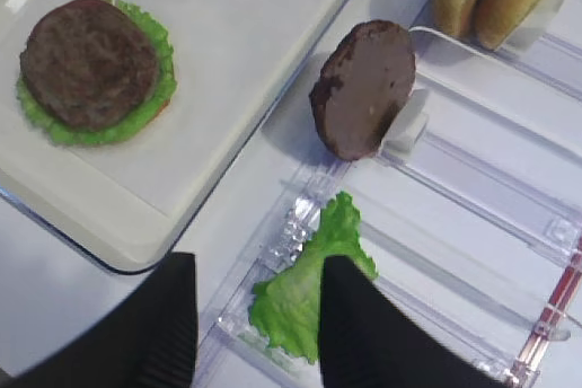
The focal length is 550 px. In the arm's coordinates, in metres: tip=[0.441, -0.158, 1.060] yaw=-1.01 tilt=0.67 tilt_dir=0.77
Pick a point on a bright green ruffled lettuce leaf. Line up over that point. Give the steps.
Bright green ruffled lettuce leaf: at (305, 280)
Spot straight below the gripper: (322, 311)
Gap right in the picture ≈ -0.006 m
Gap up in the picture ≈ 0.015 m
Picture right, in the arm's axes = (cos(yaw), sin(yaw)) = (cos(-1.01), sin(-1.01)) = (0.532, -0.847)
Picture up, in the arm's axes = (-sin(yaw), cos(yaw)) = (0.847, 0.532)
Move = gap right × picture right + gap up × picture up = -0.006 × (0.532, -0.847) + 0.015 × (0.847, 0.532) = (0.010, 0.013) m
Target = tip + move = (0.441, -0.158) + (0.010, 0.013) = (0.451, -0.145) m
Length of the move = √(0.010² + 0.013²) = 0.016 m
Already lined up (within 0.02 m)? 0.016 < 0.02, so yes
